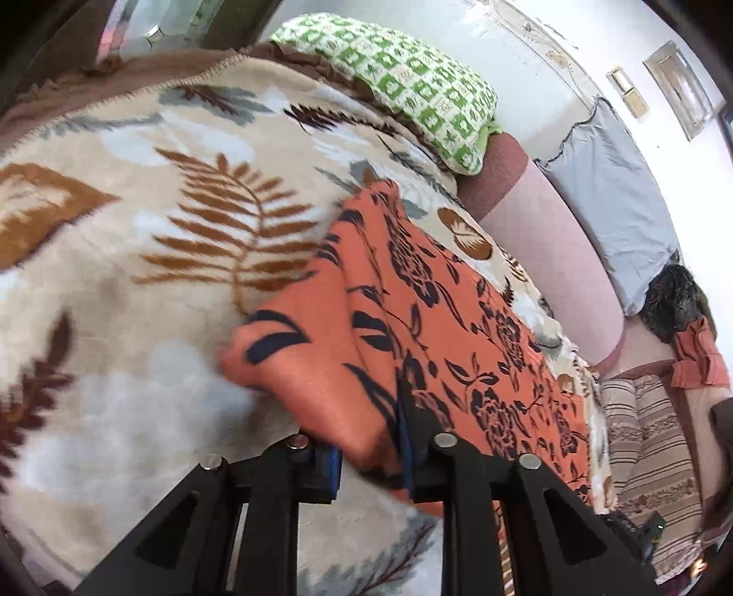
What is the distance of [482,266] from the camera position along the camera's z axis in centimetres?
41.2

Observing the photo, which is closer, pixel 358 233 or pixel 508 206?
pixel 358 233

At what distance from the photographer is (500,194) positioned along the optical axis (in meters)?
0.53

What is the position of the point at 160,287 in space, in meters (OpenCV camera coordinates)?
(-0.103, -0.014, 0.114)

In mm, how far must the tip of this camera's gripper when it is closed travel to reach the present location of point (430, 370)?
64

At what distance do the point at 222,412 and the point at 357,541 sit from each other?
9.7 centimetres

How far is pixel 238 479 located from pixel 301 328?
5.6 centimetres

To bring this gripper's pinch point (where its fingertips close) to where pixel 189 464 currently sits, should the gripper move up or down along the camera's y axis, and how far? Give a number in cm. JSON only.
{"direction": "down", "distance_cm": 2.8}

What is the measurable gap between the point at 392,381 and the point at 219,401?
76mm

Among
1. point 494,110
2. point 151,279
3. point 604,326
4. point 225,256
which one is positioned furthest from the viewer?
point 604,326

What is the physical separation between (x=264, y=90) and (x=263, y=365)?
15.86 inches

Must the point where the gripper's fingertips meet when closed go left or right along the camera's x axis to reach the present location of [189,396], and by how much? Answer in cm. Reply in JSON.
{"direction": "left", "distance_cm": 7.5}

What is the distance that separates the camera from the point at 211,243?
0.478 ft

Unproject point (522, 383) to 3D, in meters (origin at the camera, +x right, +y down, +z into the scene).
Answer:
(0.177, 0.077, 0.272)

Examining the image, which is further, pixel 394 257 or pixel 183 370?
pixel 394 257

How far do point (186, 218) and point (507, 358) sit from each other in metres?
0.32

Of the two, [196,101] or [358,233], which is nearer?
[358,233]

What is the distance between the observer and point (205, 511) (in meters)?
0.05

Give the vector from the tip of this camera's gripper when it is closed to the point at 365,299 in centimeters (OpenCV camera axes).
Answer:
(0.1, -4.3, 1.3)

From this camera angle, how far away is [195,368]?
0.352ft

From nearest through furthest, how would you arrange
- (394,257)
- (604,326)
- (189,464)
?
(189,464) < (394,257) < (604,326)

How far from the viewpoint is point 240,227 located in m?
0.17

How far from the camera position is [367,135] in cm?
37.1

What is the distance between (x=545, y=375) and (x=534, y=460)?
0.34 metres

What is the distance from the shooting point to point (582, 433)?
1.046 feet

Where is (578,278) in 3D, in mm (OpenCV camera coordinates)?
(559, -95, 574)

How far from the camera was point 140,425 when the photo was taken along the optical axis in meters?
0.08
